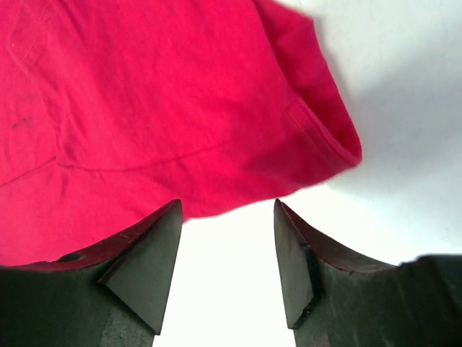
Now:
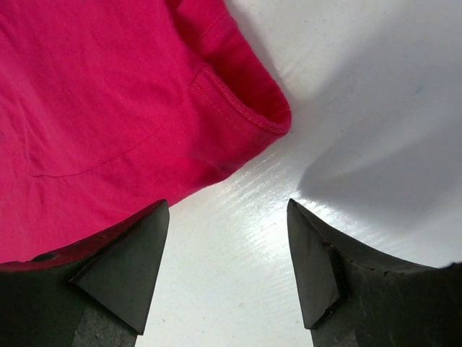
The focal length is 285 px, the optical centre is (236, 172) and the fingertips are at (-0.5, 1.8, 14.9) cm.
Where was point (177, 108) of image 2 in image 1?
[259, 128]
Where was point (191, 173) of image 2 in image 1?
[256, 187]
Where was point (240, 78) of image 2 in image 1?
[323, 112]
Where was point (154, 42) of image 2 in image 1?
[242, 64]
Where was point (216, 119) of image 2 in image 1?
[303, 145]
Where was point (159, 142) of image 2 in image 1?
[224, 154]
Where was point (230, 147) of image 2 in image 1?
[307, 169]
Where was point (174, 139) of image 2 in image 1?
[243, 154]
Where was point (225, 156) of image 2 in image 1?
[298, 176]
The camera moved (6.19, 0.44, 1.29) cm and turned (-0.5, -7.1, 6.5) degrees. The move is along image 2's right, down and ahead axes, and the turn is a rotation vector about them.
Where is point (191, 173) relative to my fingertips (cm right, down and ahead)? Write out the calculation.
Same point in image 1: (256, 187)
Lens distortion: small
Without the rotation = (256, 187) rotated by (0.5, 7.1, -6.5) degrees = (293, 180)
Parallax in x = 293 - 191 = 102 px
Pixels from centre = 293 - 236 = 57 px
Depth = (focal length * move right - pixels from centre * move ahead) / parallax = (285 * 6.19 - 57 * 1.29) / 102 = (1764.15 - 73.53) / 102 = 1690.62 / 102 = 16.6 cm
Right of the camera = (x - centre x) * depth / focal length = (191 - 236) * 16.6 / 285 = -2.6 cm
Down from the camera = (y - centre y) * depth / focal length = (173 - 172) * 16.6 / 285 = 0.1 cm
Offset = (right, down, depth) - fingertips = (-2.6, 0.1, 16.6) - (-0.5, 1.8, 14.9) = (-2.1, -1.7, 1.7) cm
Would closing now pinch that exact spot? no
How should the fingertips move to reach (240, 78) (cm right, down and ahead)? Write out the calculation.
Same point in image 1: (323, 112)
Lens distortion: small
Without the rotation = (323, 112) rotated by (0.5, 7.1, -6.5) degrees = (355, 95)
Parallax in x = 355 - 240 = 115 px
Pixels from centre = 355 - 236 = 119 px
Depth = (focal length * move right - pixels from centre * move ahead) / parallax = (285 * 6.19 - 119 * 1.29) / 115 = (1764.15 - 153.51) / 115 = 1610.64 / 115 = 14.0 cm
Right of the camera = (x - centre x) * depth / focal length = (240 - 236) * 14.0 / 285 = 0.2 cm
Down from the camera = (y - centre y) * depth / focal length = (78 - 172) * 14.0 / 285 = -4.6 cm
Offset = (right, down, depth) - fingertips = (0.2, -4.6, 14.0) - (-0.5, 1.8, 14.9) = (0.7, -6.4, -0.9) cm
Would closing now pinch that exact spot? no
